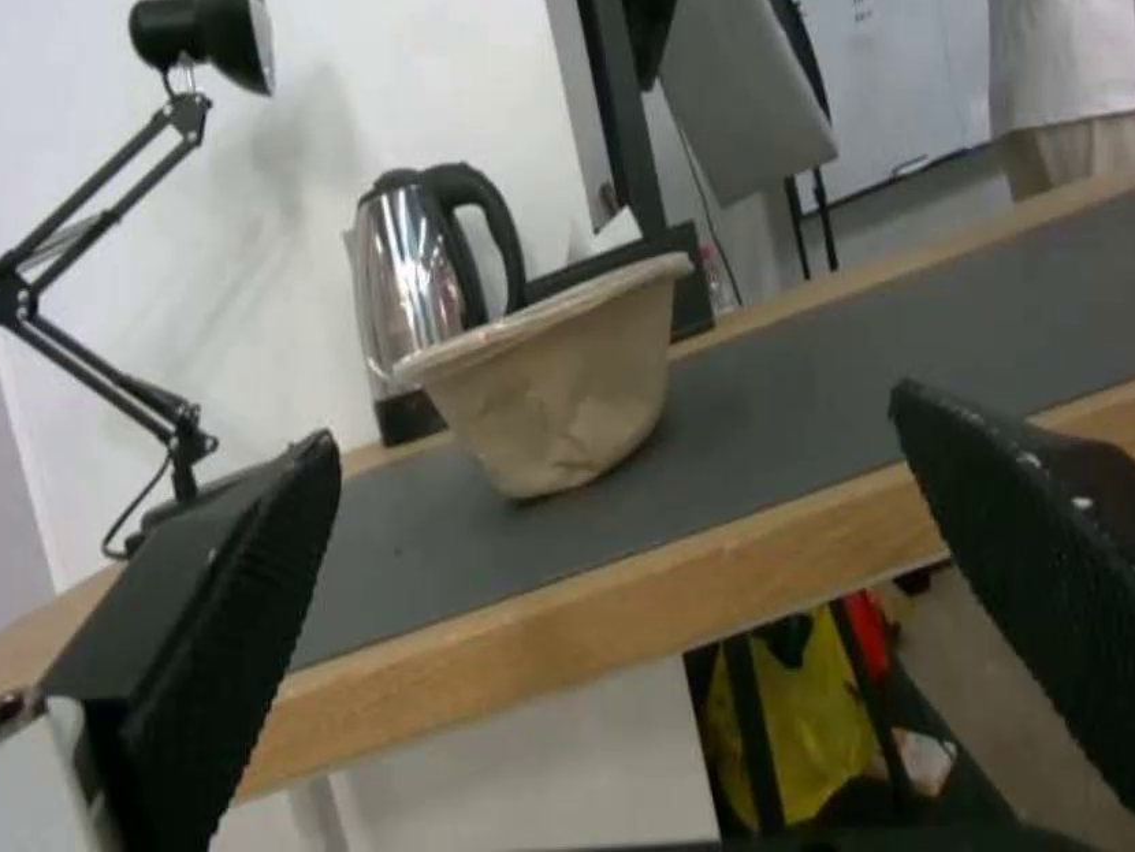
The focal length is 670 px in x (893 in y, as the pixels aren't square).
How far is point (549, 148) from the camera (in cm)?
88.8
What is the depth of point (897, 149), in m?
2.599
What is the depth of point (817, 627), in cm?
124.2
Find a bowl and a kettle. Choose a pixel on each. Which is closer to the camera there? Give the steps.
Bowl: pixel (550, 391), depth ~ 31.6 cm
Kettle: pixel (413, 261), depth ~ 78.1 cm
Comparison: 31.6 < 78.1
Closer to the camera: bowl
